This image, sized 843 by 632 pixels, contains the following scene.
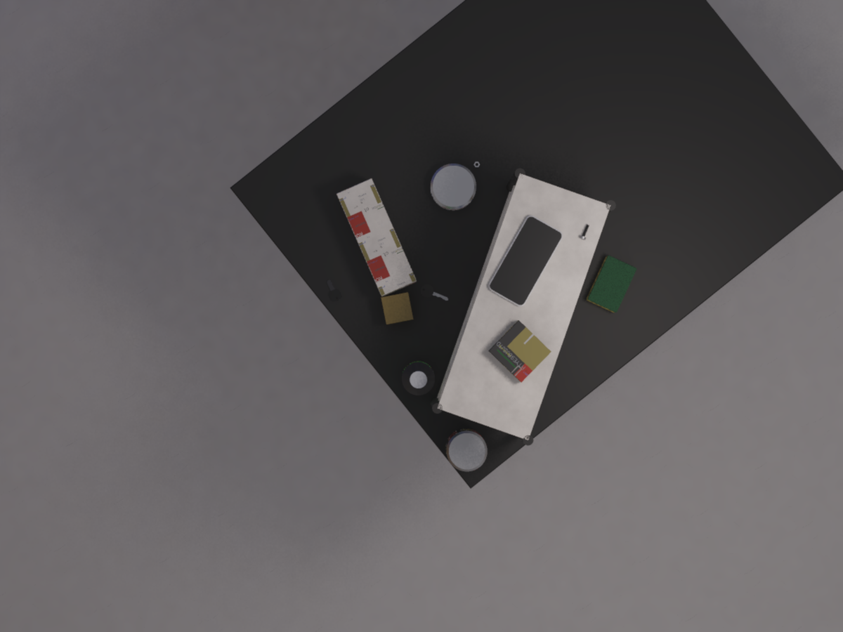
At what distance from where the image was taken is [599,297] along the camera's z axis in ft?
11.822

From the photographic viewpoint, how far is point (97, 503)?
442.9 cm

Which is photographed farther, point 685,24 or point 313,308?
point 313,308

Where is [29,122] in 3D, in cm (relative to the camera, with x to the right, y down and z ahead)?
(-89.4, -44.2, 443.7)

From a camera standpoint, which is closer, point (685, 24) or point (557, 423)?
point (685, 24)

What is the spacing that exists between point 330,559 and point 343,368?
1.431 feet

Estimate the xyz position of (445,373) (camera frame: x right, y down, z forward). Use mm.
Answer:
(45, 107, 3633)

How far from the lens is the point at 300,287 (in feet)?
14.553

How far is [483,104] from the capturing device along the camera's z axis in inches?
143.45

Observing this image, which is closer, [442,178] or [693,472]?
[442,178]

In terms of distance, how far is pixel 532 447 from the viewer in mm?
4434

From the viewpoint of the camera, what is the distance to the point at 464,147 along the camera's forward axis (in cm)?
364.3

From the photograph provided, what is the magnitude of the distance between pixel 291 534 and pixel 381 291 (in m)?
1.042

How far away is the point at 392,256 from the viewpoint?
11.705 feet

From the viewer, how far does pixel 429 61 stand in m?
3.644

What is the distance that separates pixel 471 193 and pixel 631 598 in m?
1.260

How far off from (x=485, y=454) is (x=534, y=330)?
0.310 m
